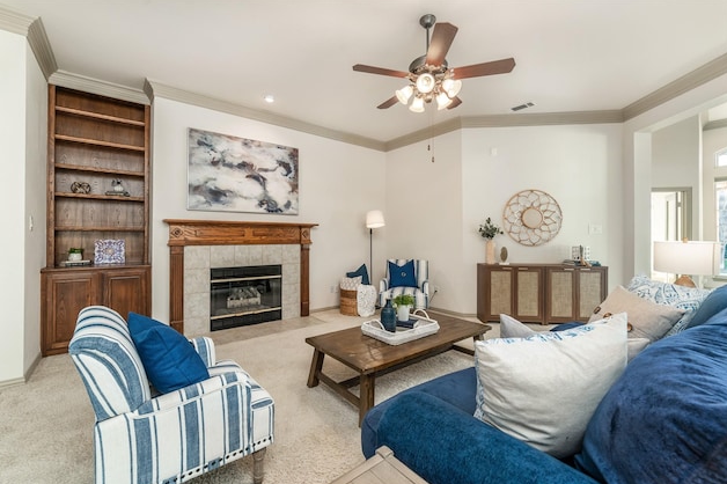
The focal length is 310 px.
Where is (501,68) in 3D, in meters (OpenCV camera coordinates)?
(1.03, -1.29, 2.35)

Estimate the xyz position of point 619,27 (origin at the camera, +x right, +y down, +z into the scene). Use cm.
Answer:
(214, -179, 264)

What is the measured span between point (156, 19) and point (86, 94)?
5.83ft

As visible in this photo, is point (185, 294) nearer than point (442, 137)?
Yes

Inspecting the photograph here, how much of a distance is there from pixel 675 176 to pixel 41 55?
8.30 m

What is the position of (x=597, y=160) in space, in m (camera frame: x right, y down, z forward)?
(3.26, -1.14, 4.40)

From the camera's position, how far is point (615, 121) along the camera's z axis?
435cm

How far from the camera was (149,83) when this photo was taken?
353 cm

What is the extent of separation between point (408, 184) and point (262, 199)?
8.10 feet

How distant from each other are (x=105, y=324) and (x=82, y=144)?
337 cm

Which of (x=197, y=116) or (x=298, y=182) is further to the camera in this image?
(x=298, y=182)

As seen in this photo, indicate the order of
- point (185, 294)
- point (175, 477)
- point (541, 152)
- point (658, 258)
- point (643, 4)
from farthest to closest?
point (541, 152) > point (185, 294) > point (658, 258) > point (643, 4) > point (175, 477)

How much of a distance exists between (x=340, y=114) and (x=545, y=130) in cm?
292

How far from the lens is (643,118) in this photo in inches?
158

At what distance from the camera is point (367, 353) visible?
211 centimetres

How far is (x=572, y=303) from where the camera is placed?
4097 millimetres

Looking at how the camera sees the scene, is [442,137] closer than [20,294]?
No

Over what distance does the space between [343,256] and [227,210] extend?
6.48 ft

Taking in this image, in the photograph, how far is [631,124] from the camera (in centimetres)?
419

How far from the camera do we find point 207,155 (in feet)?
12.9

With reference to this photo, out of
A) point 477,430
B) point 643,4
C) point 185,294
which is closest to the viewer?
point 477,430

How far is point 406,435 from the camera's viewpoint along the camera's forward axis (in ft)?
2.94

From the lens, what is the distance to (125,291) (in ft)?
10.9
